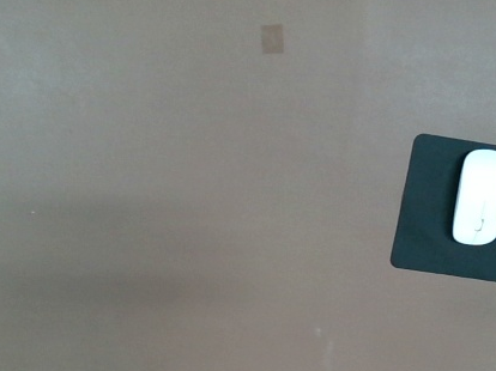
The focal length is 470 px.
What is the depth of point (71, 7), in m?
0.505
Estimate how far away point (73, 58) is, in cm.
51.7
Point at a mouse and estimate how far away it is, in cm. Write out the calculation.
Position in the image: (488, 171)
Endpoints: (476, 244), (490, 150)
Apparent size = √((490 − 476)² + (244 − 150)²) = 95 px
True size ≈ 11.1 cm
Depth = focal length × true size / apparent size = 470 × 11.1 / 95 = 54.9 cm
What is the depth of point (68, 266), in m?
0.573
